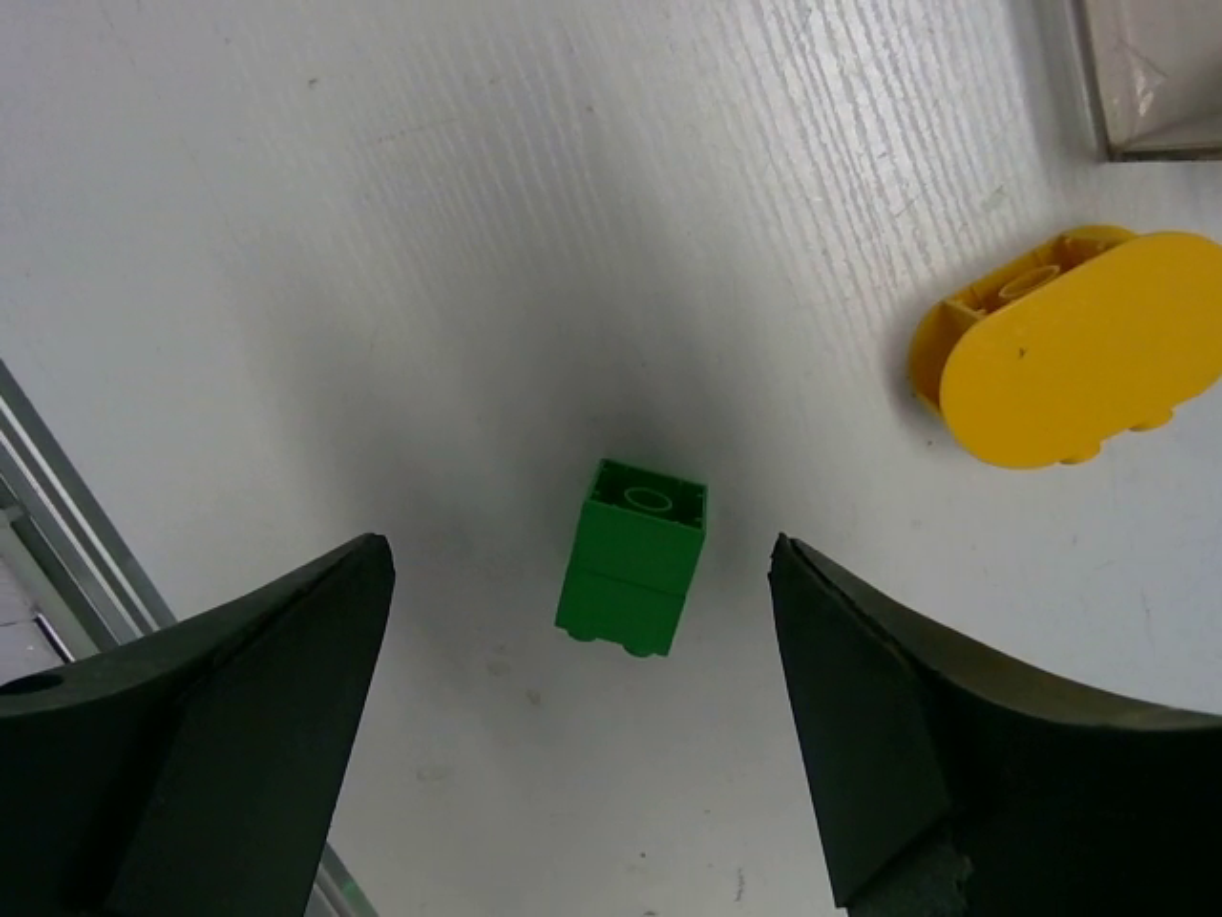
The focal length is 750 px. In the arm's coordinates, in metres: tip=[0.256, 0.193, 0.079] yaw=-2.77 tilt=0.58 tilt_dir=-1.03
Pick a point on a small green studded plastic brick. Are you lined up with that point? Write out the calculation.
Small green studded plastic brick: at (638, 543)
Where the gripper would land: (614, 460)
Error right in the picture ≈ 0.009 m
Error up in the picture ≈ -0.014 m
Picture right, in the arm's axes = (cos(yaw), sin(yaw)) = (cos(-2.77), sin(-2.77)) = (-0.932, -0.363)
Picture up, in the arm's axes = (-sin(yaw), cos(yaw)) = (0.363, -0.932)
Move = error right · picture right + error up · picture up = 0.009 · (-0.932, -0.363) + (-0.014) · (0.363, -0.932) = (-0.013, 0.010) m
New position = tip + move = (0.256, 0.193) + (-0.013, 0.010) = (0.243, 0.203) m
Distance to move = √((-0.013)² + 0.010²) = 0.016 m
Lined up (within 0.02 m)? 0.016 < 0.02, so yes
